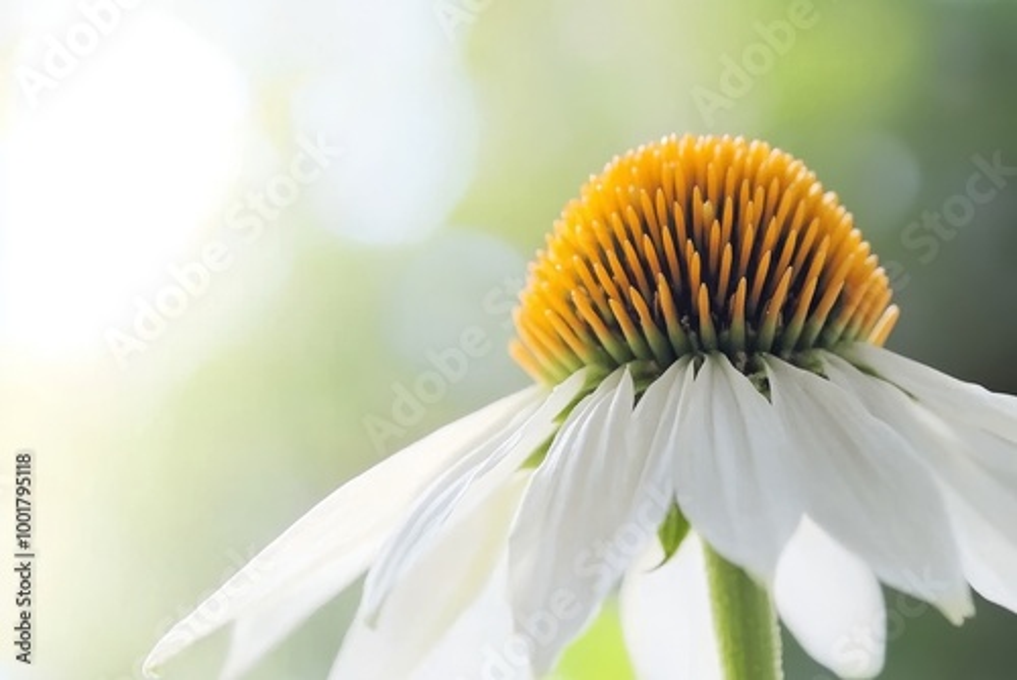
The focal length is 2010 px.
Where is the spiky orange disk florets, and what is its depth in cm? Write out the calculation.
Pixel: (700, 263)
Edge pixels: (525, 288), (867, 243)
Span in pixels = sqrt((867 - 525)^2 + (288 - 243)^2) = 345 px
Physical span ≈ 3.2 cm
Depth = focal length * physical span / span in pixels = 2010 * 3.2 / 345 = 18.6 cm
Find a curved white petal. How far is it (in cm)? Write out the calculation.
Pixel: (580, 522)
Edge pixels: (535, 670), (627, 371)
Span in pixels = sqrt((627 - 535)^2 + (670 - 371)^2) = 313 px
Physical span ≈ 2.4 cm
Depth = focal length * physical span / span in pixels = 2010 * 2.4 / 313 = 15.4 cm
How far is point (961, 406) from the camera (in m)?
0.171
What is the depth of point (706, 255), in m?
0.185
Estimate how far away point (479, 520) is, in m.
0.164
